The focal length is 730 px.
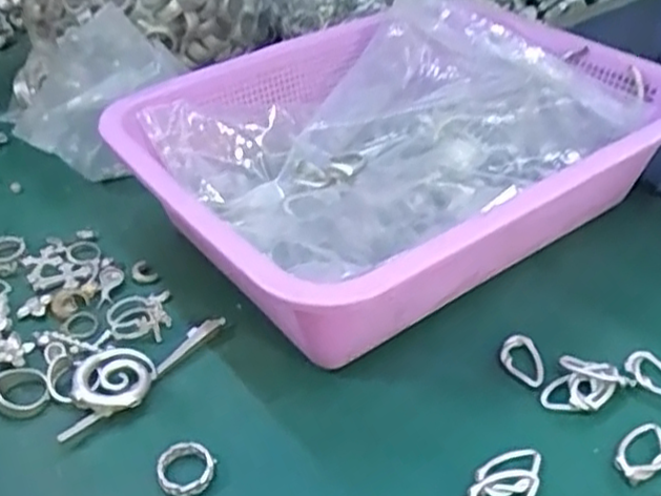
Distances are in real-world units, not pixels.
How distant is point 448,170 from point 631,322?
4.93 inches

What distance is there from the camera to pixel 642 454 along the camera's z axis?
32.8 centimetres

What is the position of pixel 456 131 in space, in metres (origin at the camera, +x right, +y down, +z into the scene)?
(0.076, -0.071, 0.447)

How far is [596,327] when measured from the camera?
38.9 centimetres

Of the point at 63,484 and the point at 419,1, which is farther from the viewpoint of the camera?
the point at 419,1

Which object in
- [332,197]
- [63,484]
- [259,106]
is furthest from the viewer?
[259,106]

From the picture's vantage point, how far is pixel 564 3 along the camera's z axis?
2.243ft

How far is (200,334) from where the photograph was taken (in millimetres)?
380

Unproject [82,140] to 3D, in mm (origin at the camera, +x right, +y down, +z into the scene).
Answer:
(-171, -74, 495)

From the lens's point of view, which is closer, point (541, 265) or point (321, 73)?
point (541, 265)

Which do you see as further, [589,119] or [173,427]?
[589,119]

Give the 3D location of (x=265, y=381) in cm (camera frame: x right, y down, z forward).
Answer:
(-3.3, 6.7, 36.5)

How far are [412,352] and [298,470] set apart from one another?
86mm

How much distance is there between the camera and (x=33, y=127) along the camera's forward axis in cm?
47.7

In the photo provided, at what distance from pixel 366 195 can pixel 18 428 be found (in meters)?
0.215

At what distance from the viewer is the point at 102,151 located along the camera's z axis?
0.507 metres

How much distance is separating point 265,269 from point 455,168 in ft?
0.528

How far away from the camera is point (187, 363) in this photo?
1.213 ft

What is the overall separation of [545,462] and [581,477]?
1.5cm

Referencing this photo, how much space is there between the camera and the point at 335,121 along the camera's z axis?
18.62 inches

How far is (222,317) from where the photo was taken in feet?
1.278

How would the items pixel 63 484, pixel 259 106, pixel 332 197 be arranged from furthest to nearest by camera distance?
pixel 259 106, pixel 332 197, pixel 63 484
